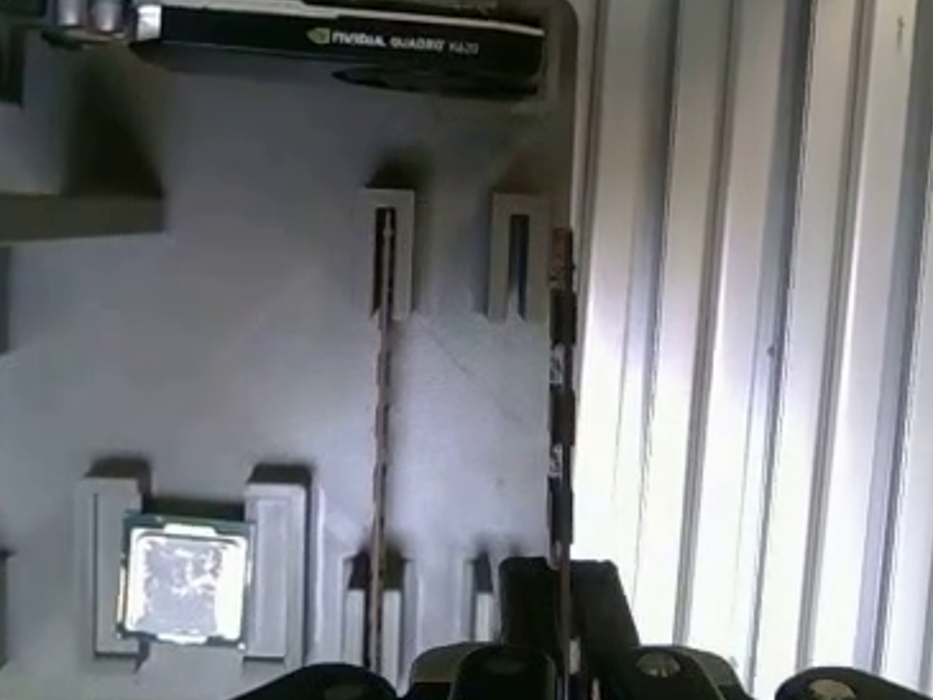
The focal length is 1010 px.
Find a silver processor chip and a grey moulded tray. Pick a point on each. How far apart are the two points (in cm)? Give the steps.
Silver processor chip: at (185, 586), depth ≈ 28.5 cm
Grey moulded tray: at (354, 152), depth ≈ 28.8 cm
Offset across the image ≈ 13.2 cm
Depth offset = 28.8 − 28.5 = 0.3 cm
Straight-line distance = √(offset across the image² + depth offset²) = √(13.2² + 0.3²) = 13.2 cm
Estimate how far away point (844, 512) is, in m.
0.312
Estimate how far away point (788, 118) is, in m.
0.300
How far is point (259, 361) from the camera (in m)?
0.292
